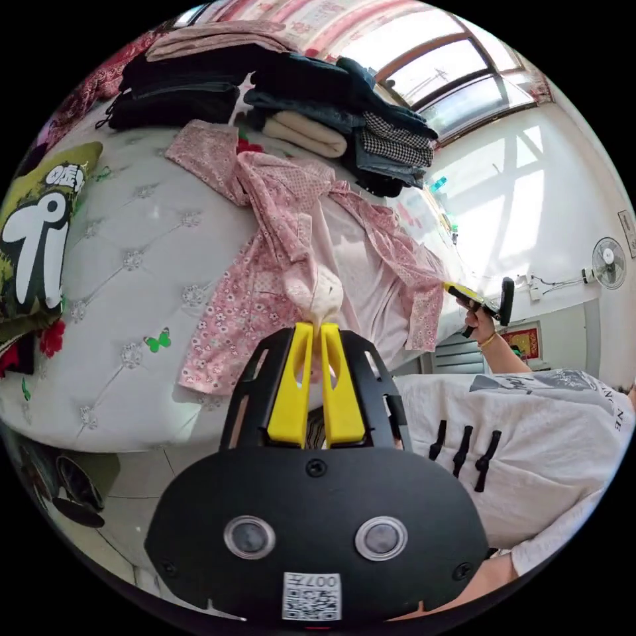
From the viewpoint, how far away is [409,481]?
4.0cm

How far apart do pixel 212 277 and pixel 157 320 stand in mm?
116

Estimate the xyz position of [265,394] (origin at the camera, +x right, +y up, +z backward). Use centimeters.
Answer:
(-2.3, -3.0, -7.3)

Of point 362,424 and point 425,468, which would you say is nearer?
point 425,468

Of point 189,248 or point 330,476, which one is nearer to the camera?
point 330,476

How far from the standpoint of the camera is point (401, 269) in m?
0.537

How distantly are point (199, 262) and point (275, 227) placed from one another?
0.152 metres

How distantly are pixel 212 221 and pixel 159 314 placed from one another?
196mm

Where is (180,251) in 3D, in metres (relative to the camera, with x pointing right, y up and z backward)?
(-0.240, 0.124, -0.253)

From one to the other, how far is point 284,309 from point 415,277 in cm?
43.5

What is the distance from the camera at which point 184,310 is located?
0.811 ft

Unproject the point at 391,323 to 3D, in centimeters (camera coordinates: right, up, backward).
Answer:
(20.3, 0.1, -50.9)

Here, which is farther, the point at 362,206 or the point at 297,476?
the point at 362,206

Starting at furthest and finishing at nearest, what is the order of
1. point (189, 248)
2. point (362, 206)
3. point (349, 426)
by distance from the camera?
point (362, 206), point (189, 248), point (349, 426)

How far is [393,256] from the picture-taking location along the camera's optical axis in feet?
1.844

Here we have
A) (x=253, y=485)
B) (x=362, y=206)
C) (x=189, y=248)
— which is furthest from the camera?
(x=362, y=206)

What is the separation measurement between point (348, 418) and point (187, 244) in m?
0.357

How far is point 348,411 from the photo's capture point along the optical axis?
0.070 metres

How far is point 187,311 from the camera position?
24.9cm

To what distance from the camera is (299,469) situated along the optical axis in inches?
1.79

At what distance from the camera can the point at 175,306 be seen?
0.240m

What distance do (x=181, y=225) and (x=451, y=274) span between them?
59.32 inches

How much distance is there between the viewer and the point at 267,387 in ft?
0.250
